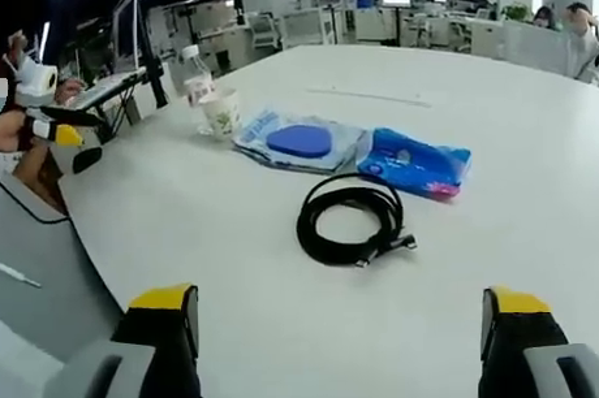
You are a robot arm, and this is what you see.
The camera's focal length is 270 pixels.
Quick one: depth of the pouch seen at (298,142)? Report lengths in millimetres. Answer in JSON.

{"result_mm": 411}

For the cup seen at (220,111) and the blue packet seen at (417,163), which is farther from the camera? Answer in JSON.

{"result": "cup"}

Figure out the length of the blue packet seen at (417,163). Report lengths in millimetres. Answer in JSON.

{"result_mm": 137}

